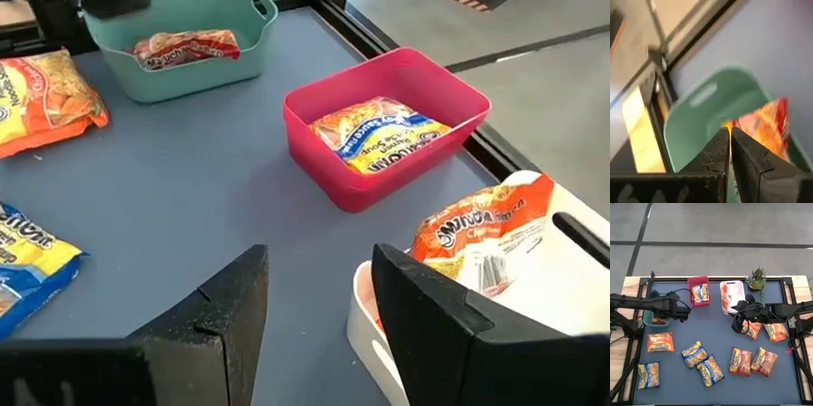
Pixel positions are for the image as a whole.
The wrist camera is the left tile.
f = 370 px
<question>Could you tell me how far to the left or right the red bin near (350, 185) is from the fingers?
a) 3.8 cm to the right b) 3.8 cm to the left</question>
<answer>a</answer>
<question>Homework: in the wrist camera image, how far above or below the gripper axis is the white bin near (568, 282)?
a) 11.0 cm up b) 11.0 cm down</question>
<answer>b</answer>
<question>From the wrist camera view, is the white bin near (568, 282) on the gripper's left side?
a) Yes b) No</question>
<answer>b</answer>
